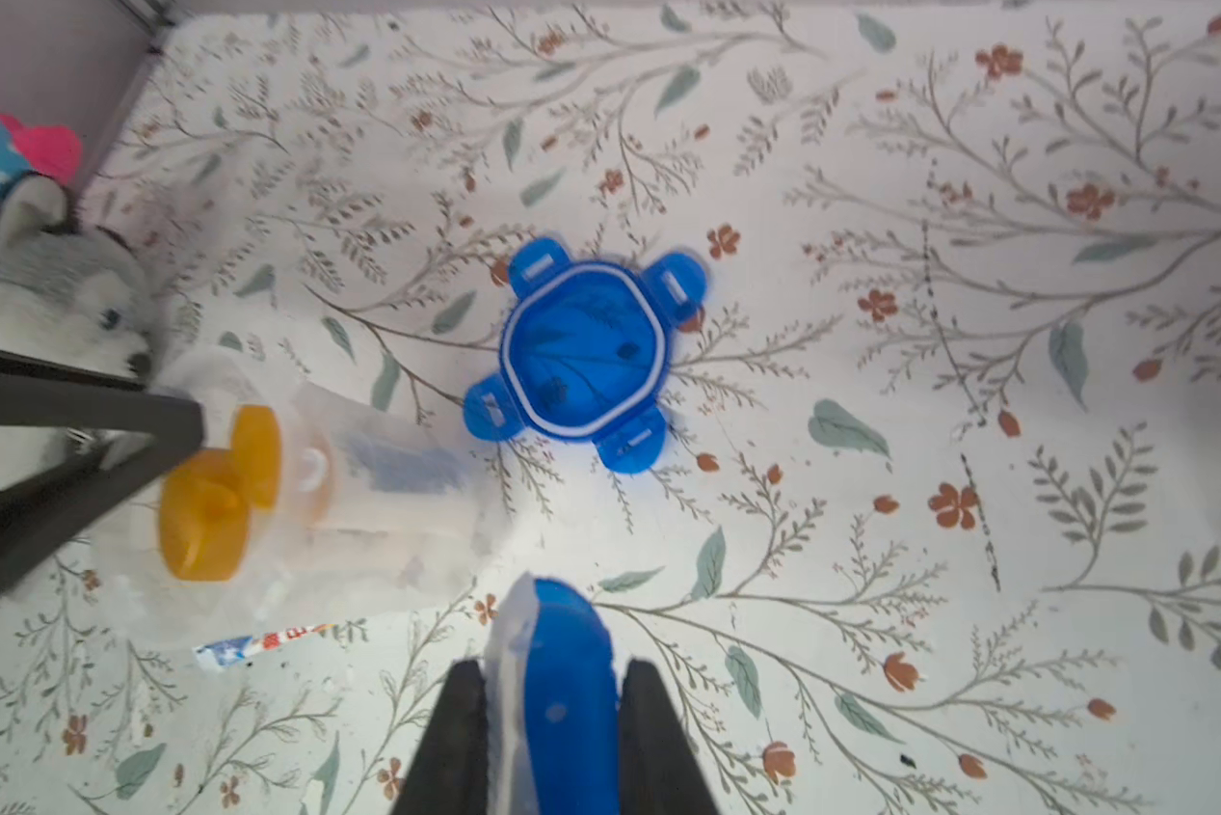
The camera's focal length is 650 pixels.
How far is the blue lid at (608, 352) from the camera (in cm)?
33.3
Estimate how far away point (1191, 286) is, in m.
0.25
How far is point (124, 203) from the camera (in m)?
0.50
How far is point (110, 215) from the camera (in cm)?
50.2
